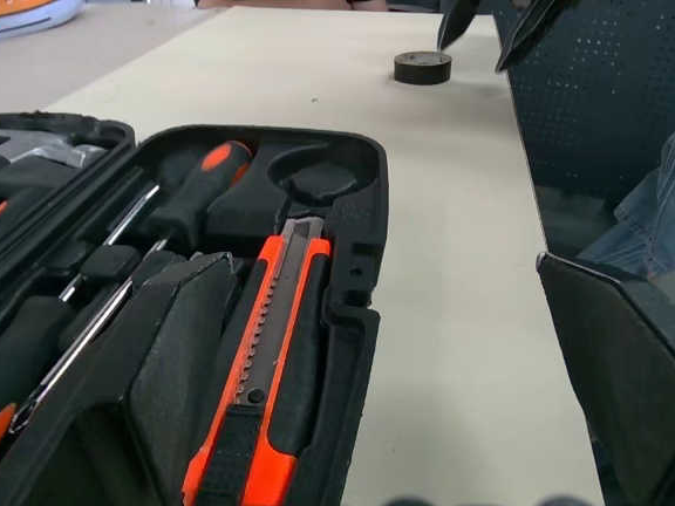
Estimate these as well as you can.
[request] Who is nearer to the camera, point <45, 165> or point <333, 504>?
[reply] Point <333, 504>.
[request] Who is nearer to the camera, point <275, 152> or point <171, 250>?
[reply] Point <171, 250>.
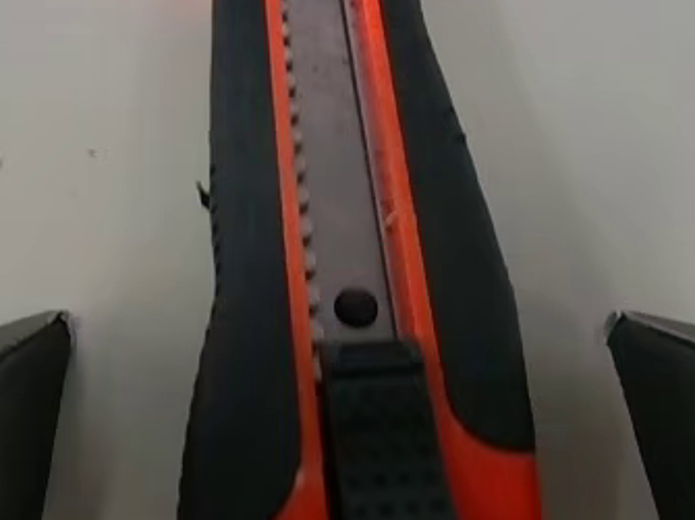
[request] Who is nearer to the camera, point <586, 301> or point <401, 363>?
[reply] Point <401, 363>.
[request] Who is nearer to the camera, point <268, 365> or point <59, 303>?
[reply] Point <268, 365>.
